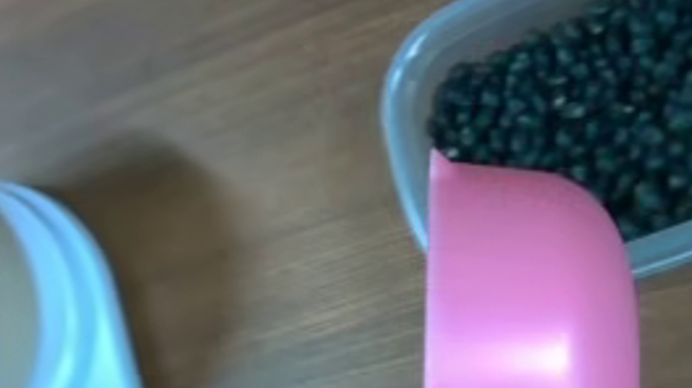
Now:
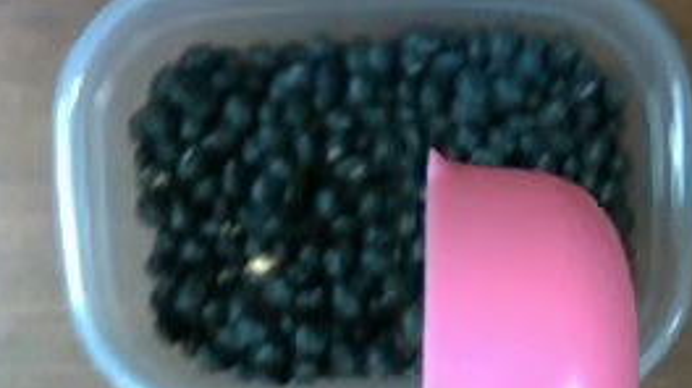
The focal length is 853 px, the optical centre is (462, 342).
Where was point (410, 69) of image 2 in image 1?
[594, 30]
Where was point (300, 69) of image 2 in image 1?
[523, 57]
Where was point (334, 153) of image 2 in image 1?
[559, 102]
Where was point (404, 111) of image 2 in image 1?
[599, 61]
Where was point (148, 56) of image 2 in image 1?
[425, 84]
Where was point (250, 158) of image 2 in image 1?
[505, 124]
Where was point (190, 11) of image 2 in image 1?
[447, 37]
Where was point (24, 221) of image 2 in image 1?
[367, 239]
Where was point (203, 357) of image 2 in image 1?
hidden
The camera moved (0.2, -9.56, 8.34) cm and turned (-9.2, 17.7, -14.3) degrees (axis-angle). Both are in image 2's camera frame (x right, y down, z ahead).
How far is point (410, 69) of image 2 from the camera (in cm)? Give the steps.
Match in image 1: (594, 30)
Lens distortion: small
With the camera's turn undone = (594, 30) rotated by (9.2, -17.7, 14.3) degrees = (426, -117)
Parallax in y = -117 - 69 = -186 px
Pixels from centre = -117 - 342 = -459 px
Depth = (focal length · move down - pixels from centre · move ahead) / parallax = (853 · (-9.56) - (-459) · 8.34) / (-186) = (-8154.68 - (-3828.06)) / (-186) = -4326.62 / (-186) = 23.3 cm
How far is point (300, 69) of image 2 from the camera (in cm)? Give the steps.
Match in image 1: (523, 57)
Lens distortion: small
With the camera's turn undone = (523, 57) rotated by (9.2, -17.7, 14.3) degrees = (347, -118)
Parallax in y = -118 - 69 = -187 px
Pixels from centre = -118 - 342 = -460 px
Depth = (focal length · move down - pixels from centre · move ahead) / parallax = (853 · (-9.56) - (-460) · 8.34) / (-187) = (-8154.68 - (-3836.4)) / (-187) = -4318.28 / (-187) = 23.1 cm
